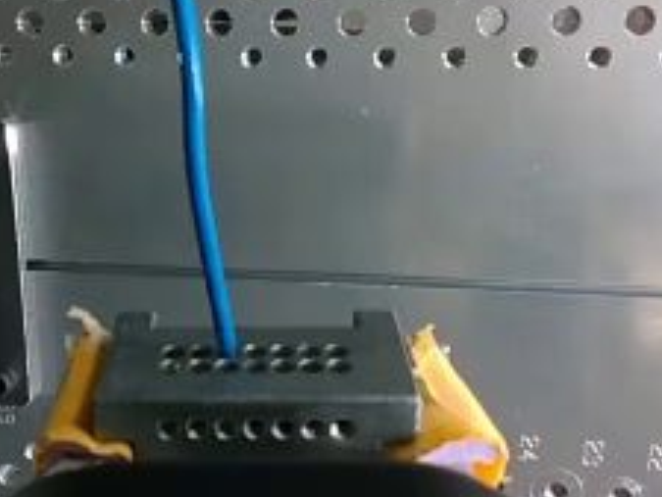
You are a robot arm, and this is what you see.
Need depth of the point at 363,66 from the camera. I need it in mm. Approx. 267 millimeters.
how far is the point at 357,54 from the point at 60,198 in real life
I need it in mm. Approx. 107 millimeters.
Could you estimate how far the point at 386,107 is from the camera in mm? Approx. 270 millimeters.
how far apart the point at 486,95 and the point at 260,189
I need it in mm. Approx. 74 millimeters.
